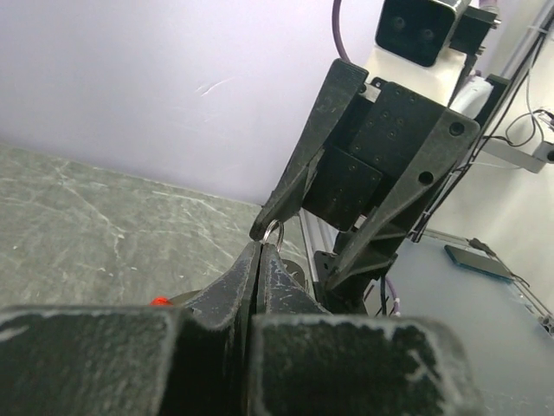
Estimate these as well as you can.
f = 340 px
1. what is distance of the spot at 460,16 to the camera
18.1 cm
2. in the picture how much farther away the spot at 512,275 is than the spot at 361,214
60.2 cm
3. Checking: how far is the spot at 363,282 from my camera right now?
52.3 cm
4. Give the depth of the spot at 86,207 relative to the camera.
56.1 cm
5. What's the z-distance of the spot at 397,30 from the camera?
19.9 cm
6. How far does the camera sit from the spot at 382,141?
21.5 cm
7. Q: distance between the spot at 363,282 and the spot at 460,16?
40.7 cm
